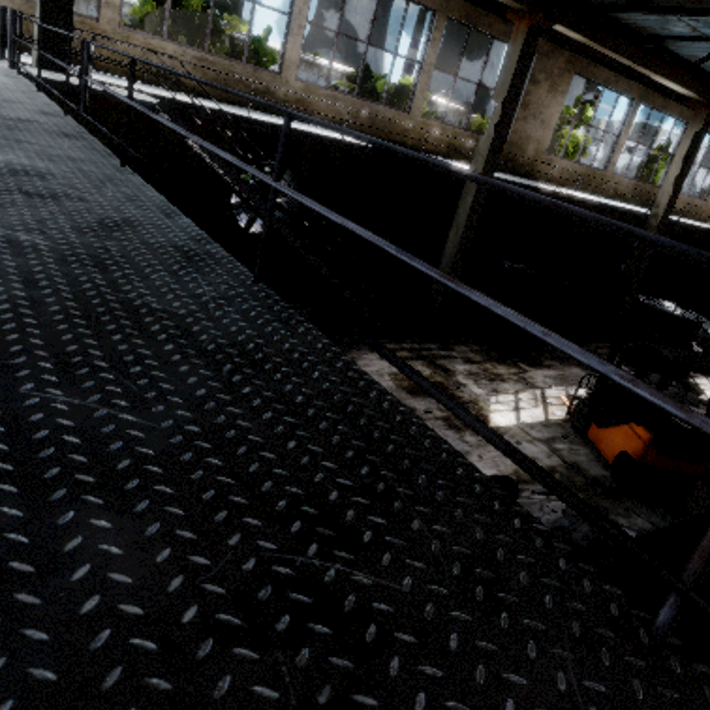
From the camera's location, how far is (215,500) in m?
1.15

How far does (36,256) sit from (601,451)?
10.8 m

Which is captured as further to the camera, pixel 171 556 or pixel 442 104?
pixel 442 104

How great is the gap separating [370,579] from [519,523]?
0.44 metres

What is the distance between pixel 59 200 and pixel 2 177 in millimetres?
365

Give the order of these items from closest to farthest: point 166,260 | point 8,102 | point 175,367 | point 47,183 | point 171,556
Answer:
1. point 171,556
2. point 175,367
3. point 166,260
4. point 47,183
5. point 8,102

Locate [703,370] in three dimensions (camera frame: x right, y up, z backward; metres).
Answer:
(5.84, -0.28, -9.90)

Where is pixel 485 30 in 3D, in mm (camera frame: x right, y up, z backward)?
(3718, 9171, -17123)

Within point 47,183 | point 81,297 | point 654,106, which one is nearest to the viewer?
point 81,297

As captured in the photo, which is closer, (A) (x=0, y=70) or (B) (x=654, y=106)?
(A) (x=0, y=70)

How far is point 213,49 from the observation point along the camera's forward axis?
86.5 ft

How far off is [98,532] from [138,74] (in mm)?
14256

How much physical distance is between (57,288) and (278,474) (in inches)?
42.5

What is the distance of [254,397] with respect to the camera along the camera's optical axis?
1.56 m

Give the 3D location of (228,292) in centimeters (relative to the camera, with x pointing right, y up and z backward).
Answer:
(-47, 23, -226)

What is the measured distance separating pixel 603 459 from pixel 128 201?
10.5 meters

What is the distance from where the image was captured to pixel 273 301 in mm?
2289

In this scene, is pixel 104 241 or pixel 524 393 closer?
pixel 104 241

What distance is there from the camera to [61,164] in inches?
140

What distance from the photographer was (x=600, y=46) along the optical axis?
15.6m

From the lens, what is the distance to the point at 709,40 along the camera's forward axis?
1867 centimetres

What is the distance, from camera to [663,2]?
54.9ft

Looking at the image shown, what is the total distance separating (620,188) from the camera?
2359 centimetres
